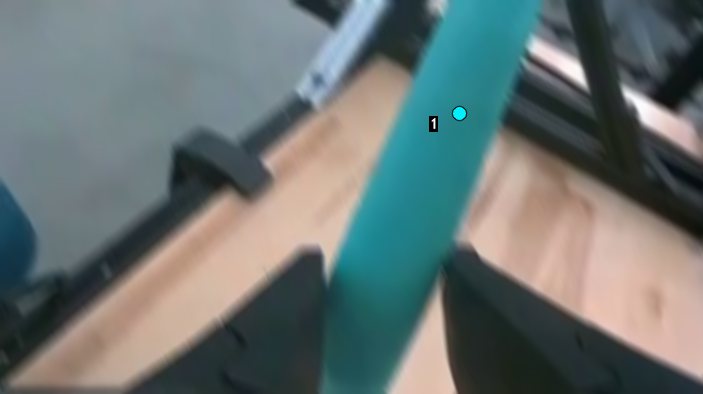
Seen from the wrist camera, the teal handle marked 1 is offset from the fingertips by 1.2 centimetres right.
